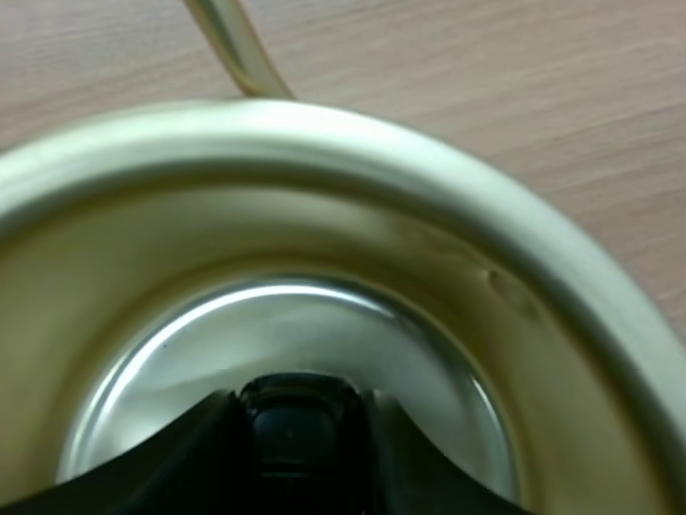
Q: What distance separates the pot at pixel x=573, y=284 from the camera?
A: 7.9 centimeters
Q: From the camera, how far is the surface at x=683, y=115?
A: 14.5 centimeters
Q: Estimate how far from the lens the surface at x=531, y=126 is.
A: 14.8 centimeters
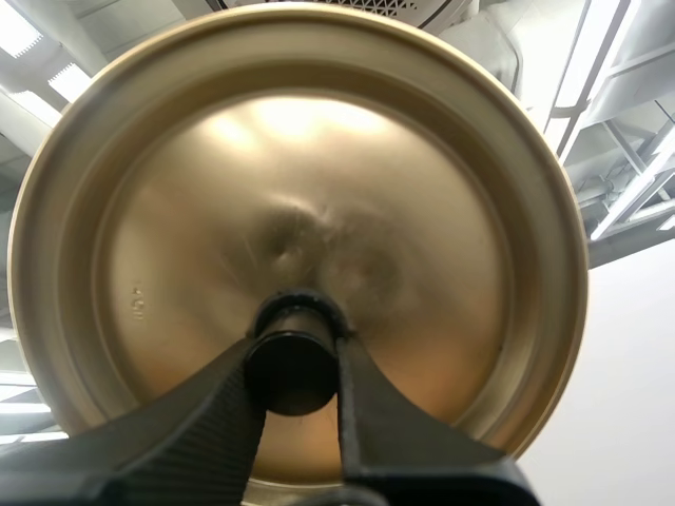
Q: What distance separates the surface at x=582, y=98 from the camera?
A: 171.8 centimeters
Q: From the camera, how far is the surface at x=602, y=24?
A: 139.7 centimeters
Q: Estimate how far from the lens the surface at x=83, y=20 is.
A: 198.5 centimeters
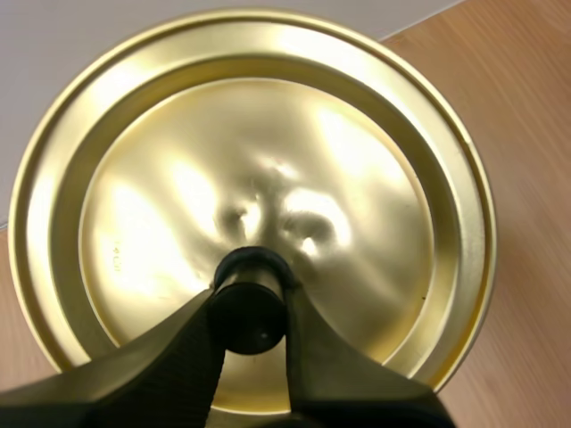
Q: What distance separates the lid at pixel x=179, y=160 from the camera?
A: 14.9 centimeters
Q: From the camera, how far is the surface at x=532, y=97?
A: 32.6 centimeters
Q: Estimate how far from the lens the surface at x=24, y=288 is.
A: 13.9 centimeters
